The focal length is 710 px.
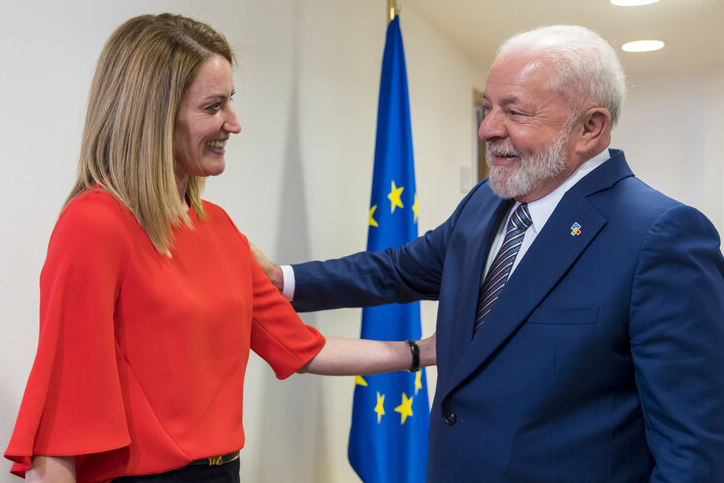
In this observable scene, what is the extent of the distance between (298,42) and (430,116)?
5.58ft

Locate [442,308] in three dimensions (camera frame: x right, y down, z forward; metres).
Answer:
(0.18, 0.15, 1.62)

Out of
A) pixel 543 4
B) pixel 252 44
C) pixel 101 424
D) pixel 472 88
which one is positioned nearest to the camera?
pixel 101 424

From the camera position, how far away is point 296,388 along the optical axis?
2796mm

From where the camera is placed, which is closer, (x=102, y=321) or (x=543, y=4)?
(x=102, y=321)

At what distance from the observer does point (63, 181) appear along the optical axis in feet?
5.56

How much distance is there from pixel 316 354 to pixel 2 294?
72cm

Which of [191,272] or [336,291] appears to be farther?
[336,291]

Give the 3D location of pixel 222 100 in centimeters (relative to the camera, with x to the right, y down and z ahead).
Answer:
(-28, -28, 141)

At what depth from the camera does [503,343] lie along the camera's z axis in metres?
1.39

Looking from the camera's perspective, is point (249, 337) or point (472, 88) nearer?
point (249, 337)

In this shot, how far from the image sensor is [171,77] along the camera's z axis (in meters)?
1.30

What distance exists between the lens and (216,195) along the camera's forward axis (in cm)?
229

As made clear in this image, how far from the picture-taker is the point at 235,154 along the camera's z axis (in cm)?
239

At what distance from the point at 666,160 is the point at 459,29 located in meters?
2.71

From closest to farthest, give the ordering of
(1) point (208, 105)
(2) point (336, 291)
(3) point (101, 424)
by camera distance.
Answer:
(3) point (101, 424) < (1) point (208, 105) < (2) point (336, 291)

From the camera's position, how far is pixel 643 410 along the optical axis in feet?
4.35

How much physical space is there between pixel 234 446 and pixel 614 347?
2.44 ft

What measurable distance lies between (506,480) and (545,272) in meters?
0.41

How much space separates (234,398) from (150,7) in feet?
3.90

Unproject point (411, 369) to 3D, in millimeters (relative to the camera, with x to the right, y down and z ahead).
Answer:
(131, 339, 1894)

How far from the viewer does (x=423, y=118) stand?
4.22 m

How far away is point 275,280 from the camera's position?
1877 mm
